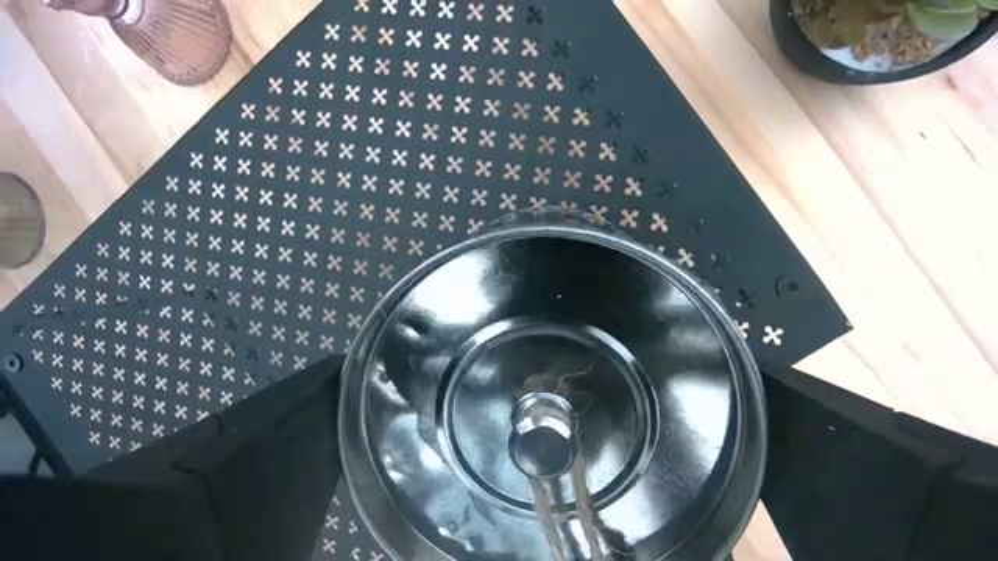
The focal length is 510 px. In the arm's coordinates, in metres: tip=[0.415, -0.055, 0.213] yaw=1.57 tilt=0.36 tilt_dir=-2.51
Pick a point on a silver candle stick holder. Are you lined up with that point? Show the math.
Silver candle stick holder: pixel (554, 409)
Going straight down, the gripper lands at: (542, 368)
Gap right in the image: about 0.004 m
Gap up in the image: about -0.002 m
Image right, in the arm's axes = (cos(yaw), sin(yaw)) = (cos(1.57), sin(1.57)) = (0.001, 1.000)
Image up, in the arm's axes = (-sin(yaw), cos(yaw)) = (-1.000, 0.001)
Move = gap right * image right + gap up * image up = 0.004 * (0.001, 1.000) + (-0.002) * (-1.000, 0.001) = (0.002, 0.004) m
New position = tip + move = (0.415, -0.055) + (0.002, 0.004) = (0.417, -0.051) m
Distance to move = sqrt(0.002^2 + 0.004^2) = 0.004 m
Lined up (within 0.02 m)? 0.004 < 0.02, so yes
